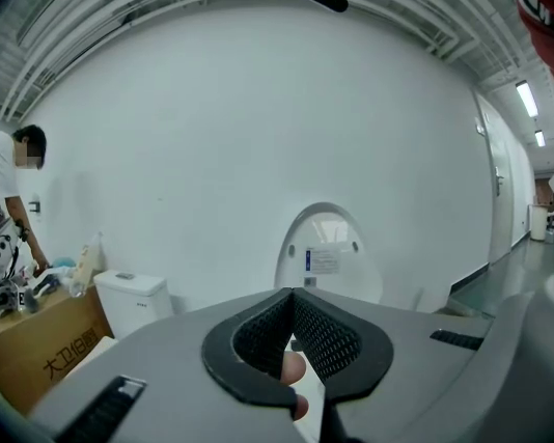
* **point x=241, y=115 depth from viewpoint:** 61.6 centimetres
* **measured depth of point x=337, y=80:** 63.4 centimetres
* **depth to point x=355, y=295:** 57.0 centimetres
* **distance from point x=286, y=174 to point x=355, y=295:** 57.9 centimetres
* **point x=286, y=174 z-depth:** 64.3 centimetres
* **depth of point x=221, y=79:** 59.6 centimetres
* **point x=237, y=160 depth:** 62.7 centimetres
